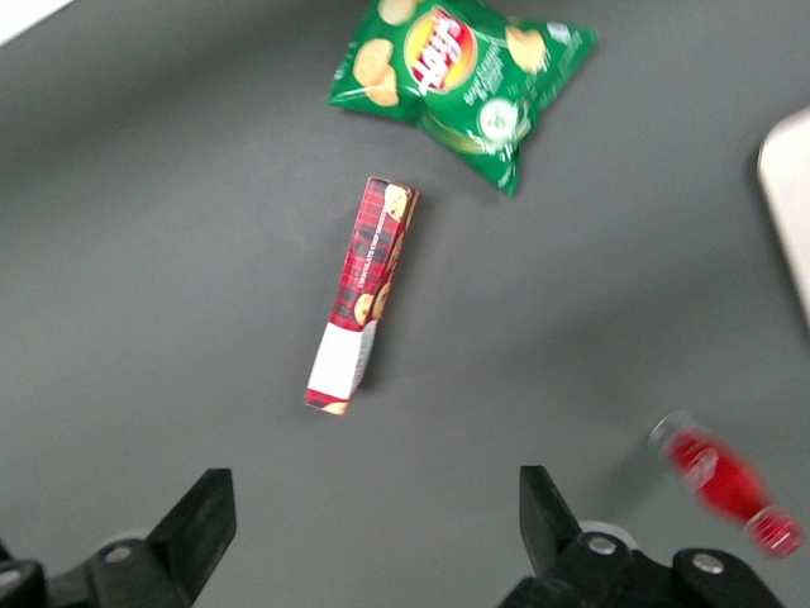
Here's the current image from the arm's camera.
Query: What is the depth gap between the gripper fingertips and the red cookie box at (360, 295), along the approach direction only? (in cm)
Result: About 31.1 cm.
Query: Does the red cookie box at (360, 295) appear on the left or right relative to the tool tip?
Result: Left.
